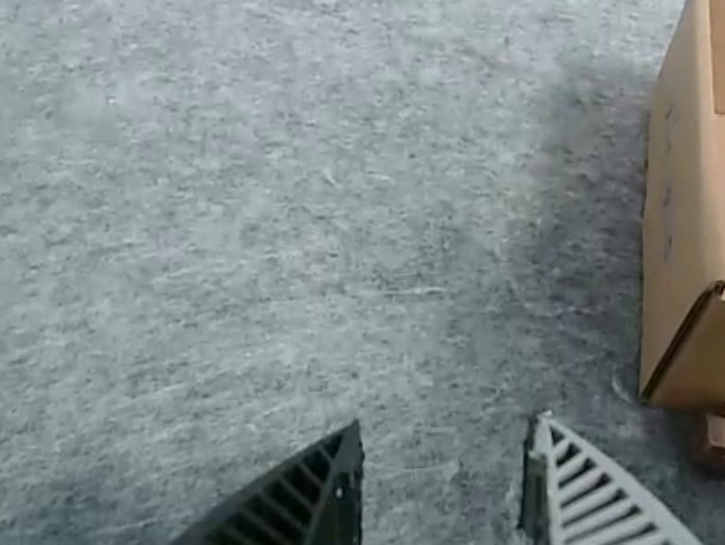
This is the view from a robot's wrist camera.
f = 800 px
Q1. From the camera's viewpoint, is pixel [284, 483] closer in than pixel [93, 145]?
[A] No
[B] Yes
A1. B

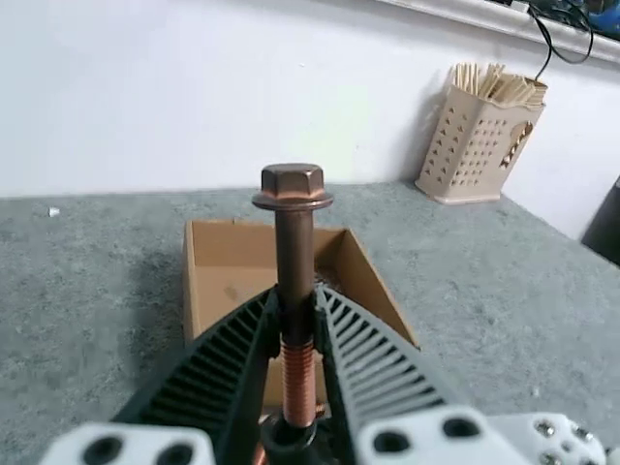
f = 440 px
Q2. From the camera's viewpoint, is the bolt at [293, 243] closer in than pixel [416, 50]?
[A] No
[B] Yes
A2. B

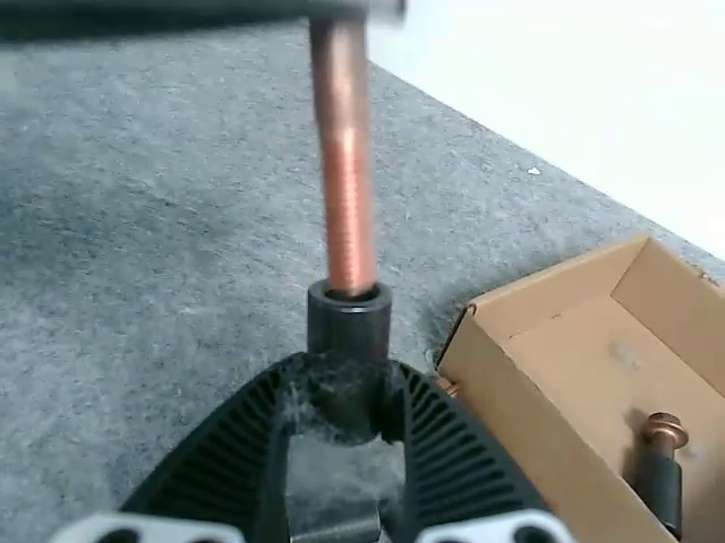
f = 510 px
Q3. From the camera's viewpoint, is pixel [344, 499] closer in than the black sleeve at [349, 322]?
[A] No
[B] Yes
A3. A

